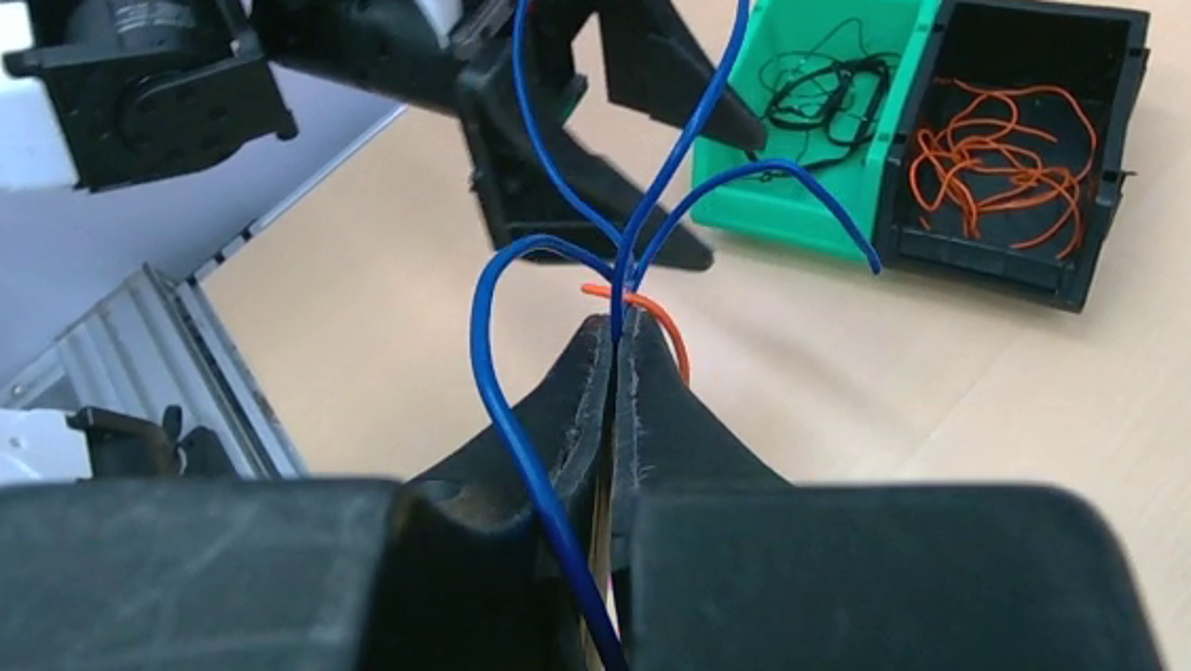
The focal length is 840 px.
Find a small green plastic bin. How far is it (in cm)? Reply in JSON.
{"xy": [809, 22], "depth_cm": 58.6}
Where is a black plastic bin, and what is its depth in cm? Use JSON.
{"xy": [993, 43], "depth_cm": 54.4}
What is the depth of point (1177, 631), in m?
0.391
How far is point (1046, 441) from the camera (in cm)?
45.1
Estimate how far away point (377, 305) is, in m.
0.624
